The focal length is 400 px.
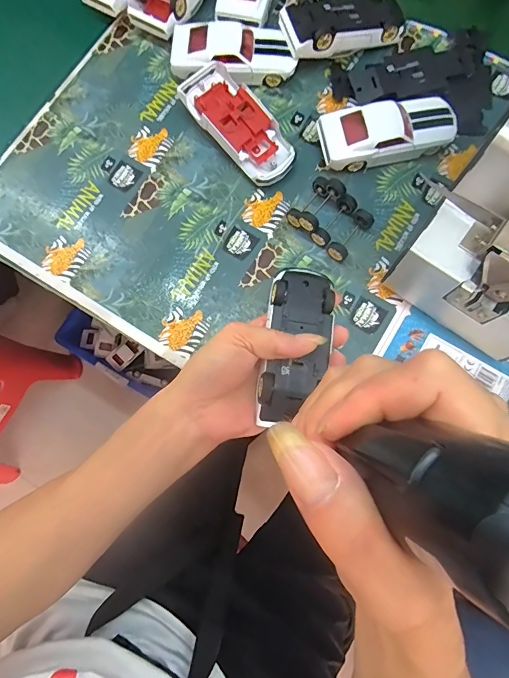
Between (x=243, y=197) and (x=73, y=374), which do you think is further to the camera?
(x=73, y=374)

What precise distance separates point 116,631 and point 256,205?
17.42 inches

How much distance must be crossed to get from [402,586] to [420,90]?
452mm

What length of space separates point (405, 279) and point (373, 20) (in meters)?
0.27

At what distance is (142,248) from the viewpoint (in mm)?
393

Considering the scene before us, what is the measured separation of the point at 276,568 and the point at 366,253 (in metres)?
0.36

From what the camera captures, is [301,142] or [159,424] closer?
[159,424]

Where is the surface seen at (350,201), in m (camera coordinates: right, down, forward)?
(0.091, -0.131, 0.380)

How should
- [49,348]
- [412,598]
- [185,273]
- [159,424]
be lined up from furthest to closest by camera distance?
[49,348] → [185,273] → [159,424] → [412,598]

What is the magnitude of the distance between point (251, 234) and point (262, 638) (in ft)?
1.38

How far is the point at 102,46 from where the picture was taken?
0.45 metres

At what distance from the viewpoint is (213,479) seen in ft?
2.00

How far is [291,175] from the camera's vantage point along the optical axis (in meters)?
0.41

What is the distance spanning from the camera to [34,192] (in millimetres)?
413

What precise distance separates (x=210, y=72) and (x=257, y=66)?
50mm

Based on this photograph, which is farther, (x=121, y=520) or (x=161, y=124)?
(x=161, y=124)

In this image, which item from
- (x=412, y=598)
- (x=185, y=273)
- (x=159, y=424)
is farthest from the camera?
(x=185, y=273)

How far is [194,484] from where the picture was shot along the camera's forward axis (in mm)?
598

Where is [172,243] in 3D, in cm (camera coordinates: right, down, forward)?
(-8.1, -9.5, 39.3)

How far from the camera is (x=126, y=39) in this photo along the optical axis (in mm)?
445

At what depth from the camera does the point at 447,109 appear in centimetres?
39.3

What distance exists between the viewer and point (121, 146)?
41.7cm

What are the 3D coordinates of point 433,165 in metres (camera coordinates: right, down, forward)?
(0.181, -0.175, 0.403)
